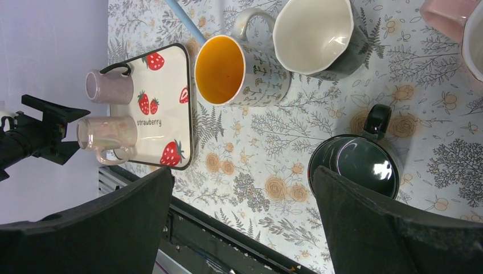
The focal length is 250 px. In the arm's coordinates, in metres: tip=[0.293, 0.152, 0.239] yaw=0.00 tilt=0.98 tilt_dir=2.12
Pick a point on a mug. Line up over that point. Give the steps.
Mug: at (361, 157)
Where the gripper would land: (328, 147)
Error right in the picture ≈ 0.020 m
Error up in the picture ≈ -0.016 m
Picture right, in the arm's axes = (cos(yaw), sin(yaw)) = (cos(0.00), sin(0.00)) = (1.000, 0.000)
Picture up, in the arm's axes = (-sin(yaw), cos(yaw)) = (0.000, 1.000)
Move = error right × picture right + error up × picture up = 0.020 × (1.000, 0.000) + (-0.016) × (0.000, 1.000) = (0.020, -0.016) m
Target = tip + move = (0.293, 0.152) + (0.020, -0.016) = (0.313, 0.136) m
Length of the move = √(0.020² + (-0.016)²) = 0.026 m
Lined up before the move (within 0.02 m)? 0.026 ≥ 0.02, so no
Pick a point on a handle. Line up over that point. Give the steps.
Handle: at (376, 124)
Where the gripper would land: (328, 147)
Error right in the picture ≈ 0.045 m
Error up in the picture ≈ 0.025 m
Picture right, in the arm's axes = (cos(yaw), sin(yaw)) = (cos(0.00), sin(0.00)) = (1.000, 0.000)
Picture up, in the arm's axes = (-sin(yaw), cos(yaw)) = (0.000, 1.000)
Move = error right × picture right + error up × picture up = 0.045 × (1.000, 0.000) + 0.025 × (0.000, 1.000) = (0.045, 0.025) m
Target = tip + move = (0.293, 0.152) + (0.045, 0.025) = (0.338, 0.177) m
Length of the move = √(0.045² + 0.025²) = 0.051 m
Lined up before the move (within 0.02 m)? 0.051 ≥ 0.02, so no
